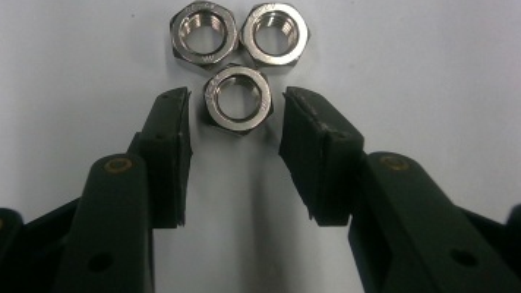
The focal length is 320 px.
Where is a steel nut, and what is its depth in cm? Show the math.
Pixel: (202, 13)
Edge pixels: (204, 0), (204, 68)
Apparent span = 68 - 0 = 68 px
True span ≈ 2.1 cm
Distance = focal length × true span / apparent span = 320 × 2.1 / 68 = 9.9 cm
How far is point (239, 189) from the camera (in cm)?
10.7
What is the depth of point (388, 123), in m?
0.109
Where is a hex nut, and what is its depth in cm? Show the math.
Pixel: (234, 75)
Edge pixels: (238, 65), (238, 134)
Apparent span = 134 - 65 = 69 px
True span ≈ 2.1 cm
Distance = focal length × true span / apparent span = 320 × 2.1 / 69 = 9.7 cm
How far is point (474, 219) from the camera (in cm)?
6.1
